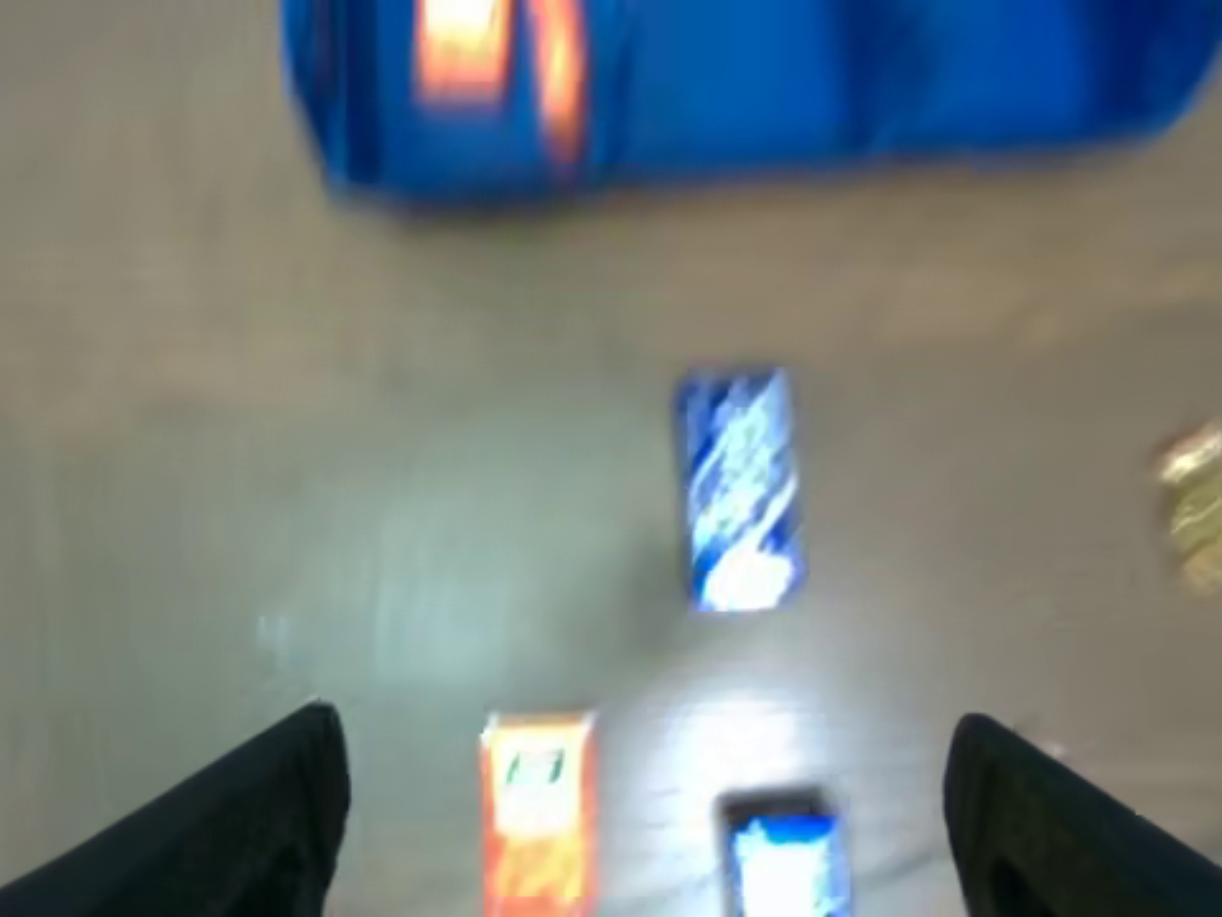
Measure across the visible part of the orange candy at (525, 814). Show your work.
Actual span ≈ 3.9 cm
Edges: (483, 816), (597, 813)
Apparent span = sqrt((597 - 483)^2 + (816 - 813)^2) = 114 px
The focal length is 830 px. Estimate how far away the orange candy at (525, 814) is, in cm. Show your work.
Depth = focal length * actual span / apparent span = 830 * 3.9 / 114 = 28.4 cm
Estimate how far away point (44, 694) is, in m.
0.285
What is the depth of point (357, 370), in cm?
30.1
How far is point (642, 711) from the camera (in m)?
0.286
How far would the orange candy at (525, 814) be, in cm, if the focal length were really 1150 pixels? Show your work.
Depth = focal length * actual span / apparent span = 1150 * 3.9 / 114 = 39.3 cm
